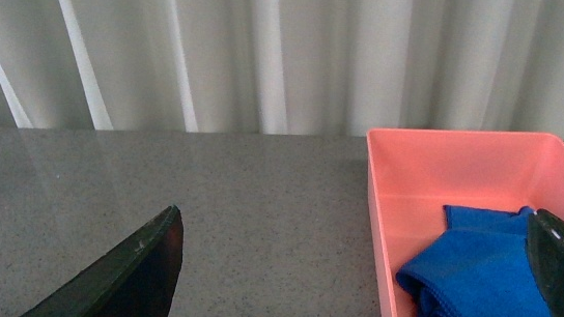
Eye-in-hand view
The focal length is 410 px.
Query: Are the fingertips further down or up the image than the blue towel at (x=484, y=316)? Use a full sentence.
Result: The fingertips are further up in the image.
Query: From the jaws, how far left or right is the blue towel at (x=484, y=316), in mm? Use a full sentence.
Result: Laterally, the blue towel at (x=484, y=316) lies away from the gripper tips by 130 millimeters right.
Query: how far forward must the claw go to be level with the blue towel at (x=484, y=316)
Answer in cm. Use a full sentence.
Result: Projected onto the approach axis, the distance from the fingertips to the blue towel at (x=484, y=316) comes to 13.5 centimeters.
